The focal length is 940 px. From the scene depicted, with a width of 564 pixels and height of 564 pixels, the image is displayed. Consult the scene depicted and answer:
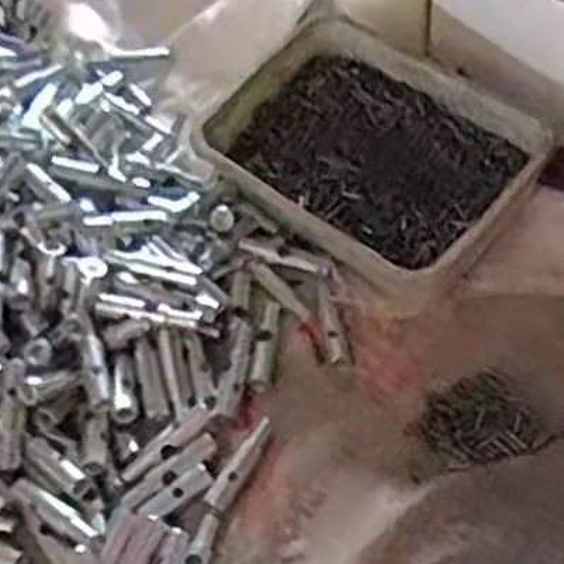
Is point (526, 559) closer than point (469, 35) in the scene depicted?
Yes

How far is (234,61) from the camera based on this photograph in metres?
0.600

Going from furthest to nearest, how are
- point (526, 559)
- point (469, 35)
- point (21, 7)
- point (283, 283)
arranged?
point (21, 7) > point (469, 35) > point (283, 283) > point (526, 559)

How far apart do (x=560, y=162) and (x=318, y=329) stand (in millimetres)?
173

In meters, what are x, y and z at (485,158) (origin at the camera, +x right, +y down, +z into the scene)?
(0.113, -0.068, 0.514)

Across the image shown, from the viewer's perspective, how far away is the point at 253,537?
42.3 centimetres

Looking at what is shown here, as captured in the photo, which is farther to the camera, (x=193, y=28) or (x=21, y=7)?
(x=21, y=7)

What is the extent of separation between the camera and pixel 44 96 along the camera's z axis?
56.2 centimetres

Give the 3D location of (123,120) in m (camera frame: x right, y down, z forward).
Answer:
(-0.094, -0.096, 0.582)

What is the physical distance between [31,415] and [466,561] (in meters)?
0.215

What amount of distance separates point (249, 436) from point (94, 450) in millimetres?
72

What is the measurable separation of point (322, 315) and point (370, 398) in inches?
2.15

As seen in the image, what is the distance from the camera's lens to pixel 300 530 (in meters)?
0.423

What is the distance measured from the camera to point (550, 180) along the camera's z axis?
532mm

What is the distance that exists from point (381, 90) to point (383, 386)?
186 millimetres

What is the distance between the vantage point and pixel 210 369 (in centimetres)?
47.6

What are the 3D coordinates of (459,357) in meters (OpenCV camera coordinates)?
(0.090, 0.038, 0.468)

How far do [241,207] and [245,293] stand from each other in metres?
0.055

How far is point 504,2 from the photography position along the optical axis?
51.1 centimetres

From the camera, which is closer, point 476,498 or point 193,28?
point 476,498

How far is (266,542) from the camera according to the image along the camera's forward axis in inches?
16.58

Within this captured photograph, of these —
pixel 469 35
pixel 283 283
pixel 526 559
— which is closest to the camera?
pixel 526 559

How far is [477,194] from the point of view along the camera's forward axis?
49.5 centimetres
